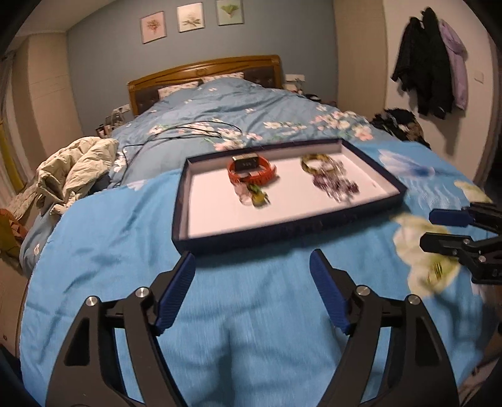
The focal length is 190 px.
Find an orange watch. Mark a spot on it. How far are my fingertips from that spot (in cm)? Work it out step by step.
Where the fingertips would meet: at (251, 252), depth ≈ 13.1 cm
Orange watch: at (244, 163), depth ≈ 30.7 cm
Forward = object depth − fingertip depth = 30.7 − 13.1 = 17.6 cm
Right of the fingertips ≈ -1.1 cm
Down from the fingertips ≈ -9.8 cm
Distance = √(forward² + right² + down²) = √(17.6² + (-1.1)² + (-9.8)²) = 20.2 cm
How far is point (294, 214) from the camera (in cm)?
22.9
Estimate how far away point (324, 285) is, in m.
0.088
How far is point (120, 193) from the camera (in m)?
0.296
